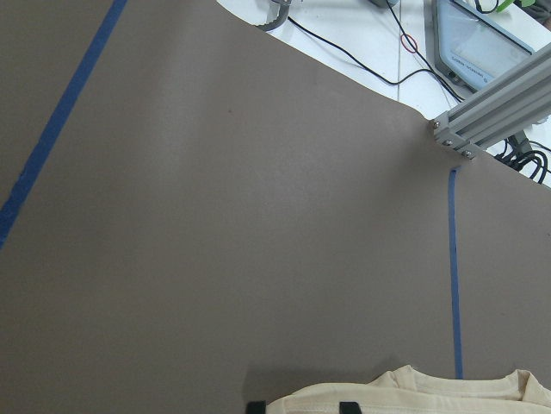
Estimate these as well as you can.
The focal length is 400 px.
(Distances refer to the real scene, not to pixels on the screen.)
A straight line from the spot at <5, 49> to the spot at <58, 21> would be 1.9 inches long.
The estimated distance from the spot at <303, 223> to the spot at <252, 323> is 4.0 inches.
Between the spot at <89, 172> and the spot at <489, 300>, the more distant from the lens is the spot at <489, 300>.
